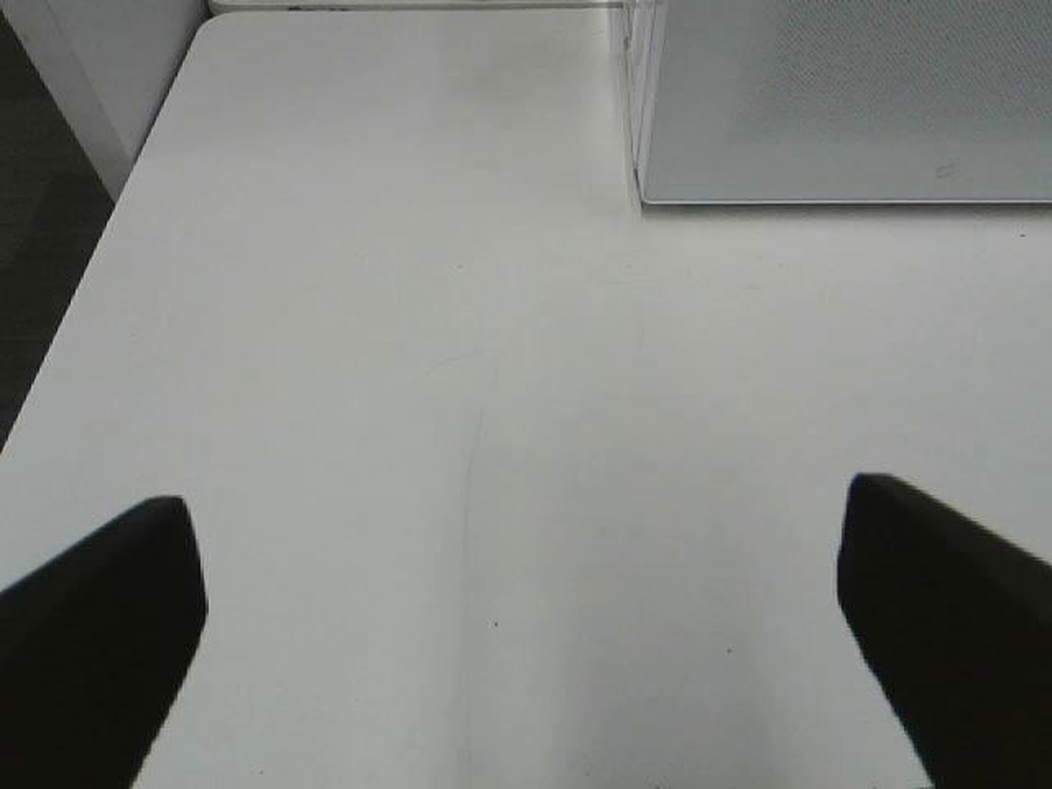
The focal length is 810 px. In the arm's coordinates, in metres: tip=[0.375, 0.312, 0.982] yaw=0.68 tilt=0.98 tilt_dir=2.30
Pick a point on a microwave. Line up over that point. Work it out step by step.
Microwave: pixel (765, 99)
Where the gripper would land: below the picture
Error right in the picture ≈ 0.123 m
Error up in the picture ≈ 0.324 m
Picture right, in the arm's axes = (cos(yaw), sin(yaw)) = (cos(0.68), sin(0.68)) = (0.778, 0.629)
Picture up, in the arm's axes = (-sin(yaw), cos(yaw)) = (-0.629, 0.778)
Move = error right · picture right + error up · picture up = 0.123 · (0.778, 0.629) + 0.324 · (-0.629, 0.778) = (-0.108, 0.329) m
New position = tip + move = (0.375, 0.312) + (-0.108, 0.329) = (0.267, 0.641) m
Distance to move = √((-0.108)² + 0.329²) = 0.346 m
Lined up to begin with (within 0.02 m)? 0.346 ≥ 0.02, so no
